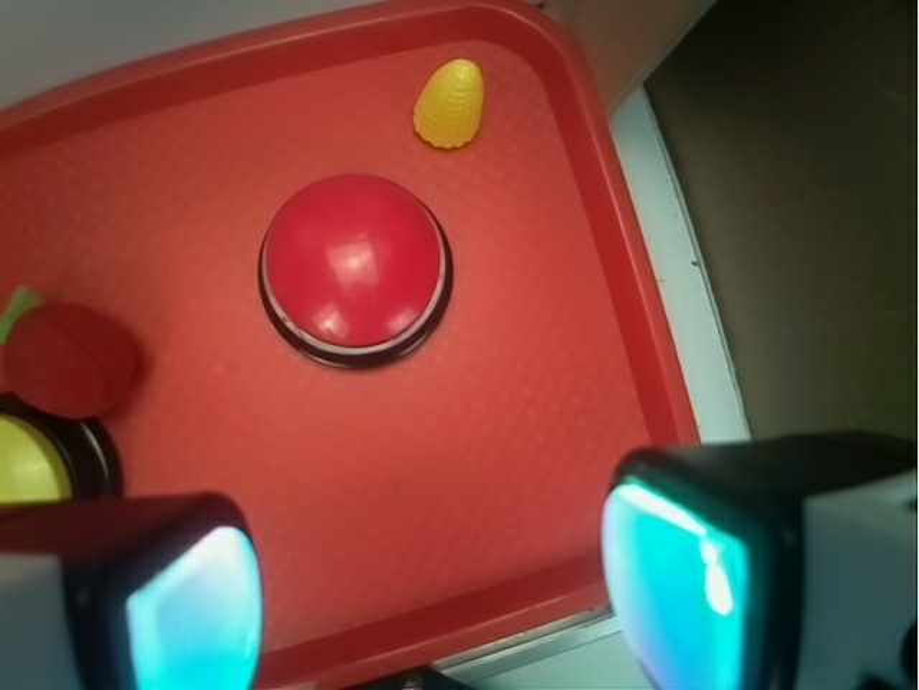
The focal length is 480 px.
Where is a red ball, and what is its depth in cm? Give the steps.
Location: (69, 361)
Endpoints: (43, 410), (97, 312)
Apparent size = √((97 - 43)² + (410 - 312)²) = 112 px
Actual size ≈ 4.3 cm
Depth = focal length × actual size / apparent size = 480 × 4.3 / 112 = 18.4 cm
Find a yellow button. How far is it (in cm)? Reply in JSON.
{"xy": [28, 457], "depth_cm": 17.2}
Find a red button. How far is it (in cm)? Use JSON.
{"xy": [355, 269], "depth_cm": 18.1}
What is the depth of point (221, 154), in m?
0.218
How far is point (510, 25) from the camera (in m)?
0.224
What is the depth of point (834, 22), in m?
0.139
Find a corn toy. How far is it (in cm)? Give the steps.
Location: (448, 104)
Endpoints: (443, 149), (453, 59)
Apparent size = √((453 - 443)² + (149 - 59)²) = 91 px
Actual size ≈ 4.1 cm
Depth = focal length × actual size / apparent size = 480 × 4.1 / 91 = 21.6 cm
